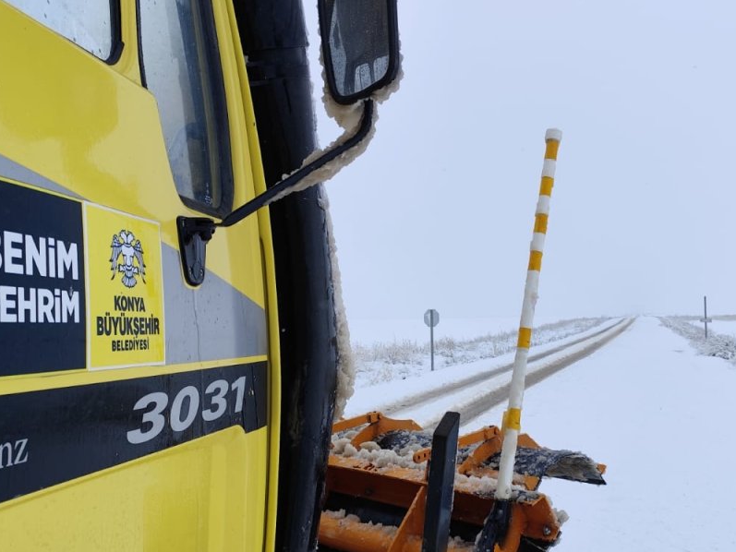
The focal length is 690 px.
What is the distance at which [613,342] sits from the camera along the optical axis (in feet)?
84.3

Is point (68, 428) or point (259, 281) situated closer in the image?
point (68, 428)

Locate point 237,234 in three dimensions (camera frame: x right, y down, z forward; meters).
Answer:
(-0.26, -0.08, 1.45)

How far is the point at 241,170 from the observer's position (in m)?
1.51

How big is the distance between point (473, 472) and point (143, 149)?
1.71 meters

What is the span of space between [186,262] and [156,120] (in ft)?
0.84

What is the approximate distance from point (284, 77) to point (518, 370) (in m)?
1.32

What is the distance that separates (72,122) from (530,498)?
160cm

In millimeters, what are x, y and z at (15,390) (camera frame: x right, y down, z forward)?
(-434, 143, 924)

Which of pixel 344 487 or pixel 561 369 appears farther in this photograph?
pixel 561 369

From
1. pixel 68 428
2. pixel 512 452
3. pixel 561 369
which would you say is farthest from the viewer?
pixel 561 369

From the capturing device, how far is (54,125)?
103 cm

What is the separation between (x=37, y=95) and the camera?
39.5 inches

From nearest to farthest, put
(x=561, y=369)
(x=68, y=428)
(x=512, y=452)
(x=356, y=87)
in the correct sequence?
(x=68, y=428)
(x=356, y=87)
(x=512, y=452)
(x=561, y=369)

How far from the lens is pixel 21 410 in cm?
93

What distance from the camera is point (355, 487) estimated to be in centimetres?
246

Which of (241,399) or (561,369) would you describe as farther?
(561,369)

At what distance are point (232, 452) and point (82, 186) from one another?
23.8 inches

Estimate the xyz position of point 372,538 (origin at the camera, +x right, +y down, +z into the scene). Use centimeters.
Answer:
(2, 84, 223)

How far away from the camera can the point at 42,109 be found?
39.7 inches

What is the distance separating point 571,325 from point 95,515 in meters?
56.6

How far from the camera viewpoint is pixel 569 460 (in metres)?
2.34

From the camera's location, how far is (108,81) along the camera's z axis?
116cm
